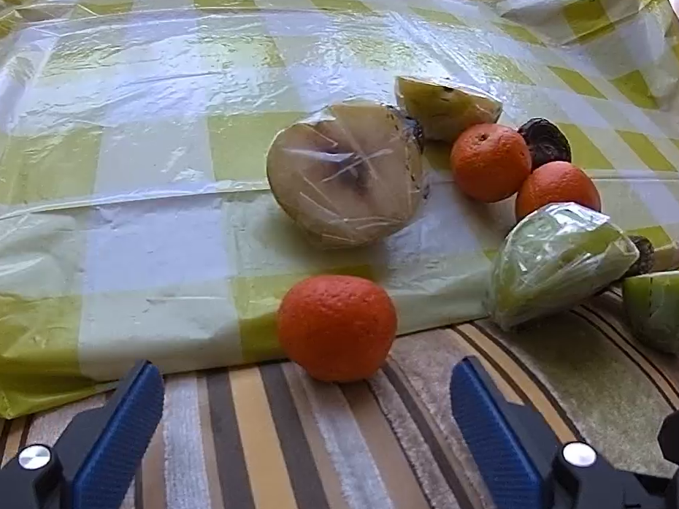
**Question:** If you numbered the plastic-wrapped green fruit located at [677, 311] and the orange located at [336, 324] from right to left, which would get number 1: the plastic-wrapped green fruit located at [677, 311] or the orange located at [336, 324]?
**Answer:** the plastic-wrapped green fruit

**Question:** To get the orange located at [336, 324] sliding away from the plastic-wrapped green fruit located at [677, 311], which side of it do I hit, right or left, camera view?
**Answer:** right

